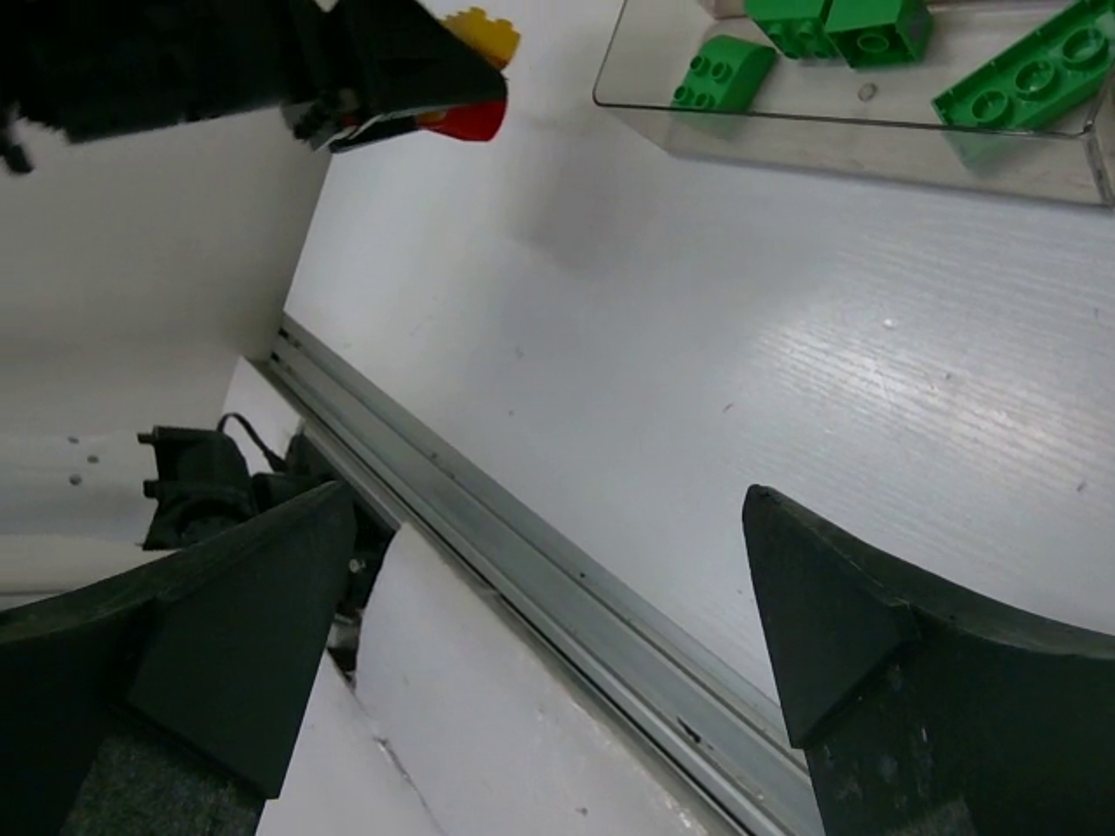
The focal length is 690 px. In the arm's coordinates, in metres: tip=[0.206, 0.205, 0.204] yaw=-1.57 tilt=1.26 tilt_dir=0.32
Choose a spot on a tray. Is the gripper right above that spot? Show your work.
Tray: at (804, 126)
Spot straight below the gripper: (878, 543)
Gap right in the image ≈ 0.006 m (measured in the arm's xy plane; from this camera angle, the point appears left of the landing spot)
Gap up in the image ≈ 0.169 m
Image right, in the arm's axes = (cos(yaw), sin(yaw)) = (cos(-1.57), sin(-1.57)) = (0.001, -1.000)
Image up, in the arm's axes = (-sin(yaw), cos(yaw)) = (1.000, 0.001)
Move = gap right × image right + gap up × image up = 0.006 × (0.001, -1.000) + 0.169 × (1.000, 0.001) = (0.169, -0.006) m
Target = tip + move = (0.206, 0.205) + (0.169, -0.006) = (0.375, 0.199) m
Length of the move = √(0.169² + (-0.006)²) = 0.169 m
Lined up (within 0.02 m)? 0.169 ≥ 0.02, so no
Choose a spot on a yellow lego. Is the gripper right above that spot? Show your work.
Yellow lego: at (493, 39)
Spot straight below the gripper: (878, 543)
Gap right in the image ≈ -0.130 m
Gap up in the image ≈ 0.262 m
Image right, in the arm's axes = (cos(yaw), sin(yaw)) = (cos(-1.57), sin(-1.57)) = (0.001, -1.000)
Image up, in the arm's axes = (-sin(yaw), cos(yaw)) = (1.000, 0.001)
Move = gap right × image right + gap up × image up = -0.130 × (0.001, -1.000) + 0.262 × (1.000, 0.001) = (0.262, 0.130) m
Target = tip + move = (0.206, 0.205) + (0.262, 0.130) = (0.468, 0.335) m
Length of the move = √(0.262² + 0.130²) = 0.292 m
Lined up (within 0.02 m)? 0.292 ≥ 0.02, so no
